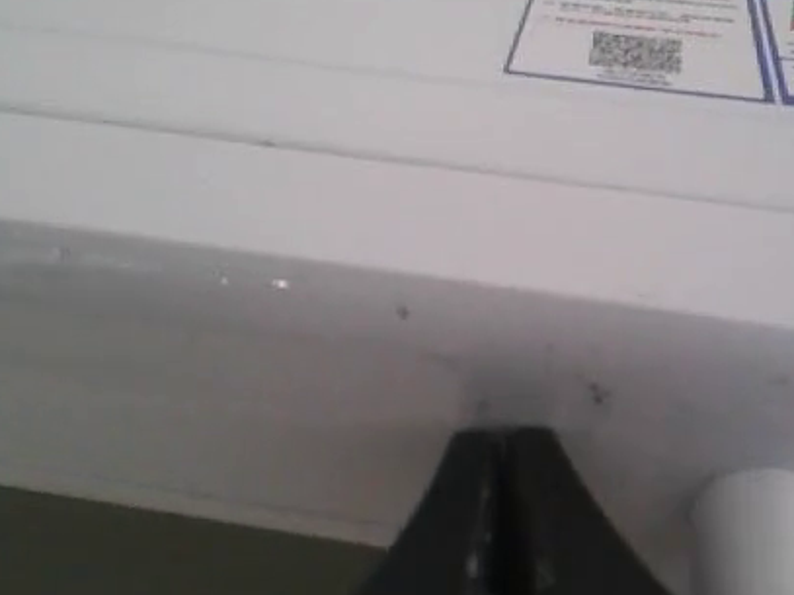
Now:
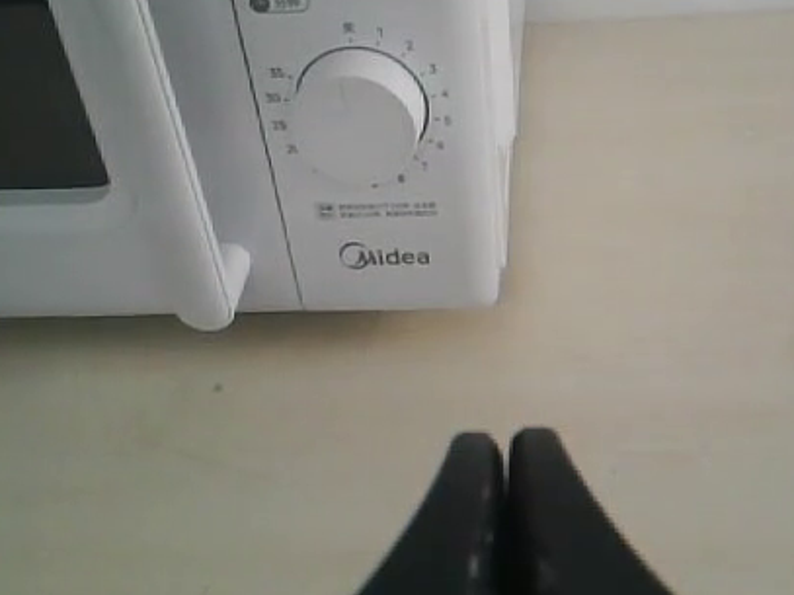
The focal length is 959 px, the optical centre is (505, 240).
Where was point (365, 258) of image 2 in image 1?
out of view
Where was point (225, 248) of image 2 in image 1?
out of view
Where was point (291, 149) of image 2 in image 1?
out of view
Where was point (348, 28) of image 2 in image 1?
out of view
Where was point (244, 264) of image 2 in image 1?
out of view
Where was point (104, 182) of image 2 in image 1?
out of view
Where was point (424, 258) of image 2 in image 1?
out of view
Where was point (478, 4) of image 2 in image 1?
out of view
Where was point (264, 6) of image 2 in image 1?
out of view
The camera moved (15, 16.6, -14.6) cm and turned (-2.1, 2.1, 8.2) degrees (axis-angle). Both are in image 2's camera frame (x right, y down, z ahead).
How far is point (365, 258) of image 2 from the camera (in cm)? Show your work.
Match in image 1: out of view, so can't triangulate
Estimated depth ≈ 37.7 cm
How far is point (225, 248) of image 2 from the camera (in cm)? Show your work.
Match in image 1: out of view, so can't triangulate
Estimated depth ≈ 36.9 cm
